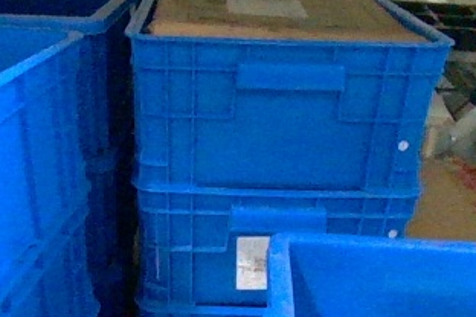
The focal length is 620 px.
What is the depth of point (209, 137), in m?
0.619
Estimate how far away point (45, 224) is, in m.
0.545
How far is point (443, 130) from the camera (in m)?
1.065
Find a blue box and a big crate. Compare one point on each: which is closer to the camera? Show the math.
Blue box: at (203, 235), depth ~ 66.7 cm
Big crate: at (237, 113), depth ~ 60.6 cm
Comparison: 60.6 < 66.7
Answer: big crate
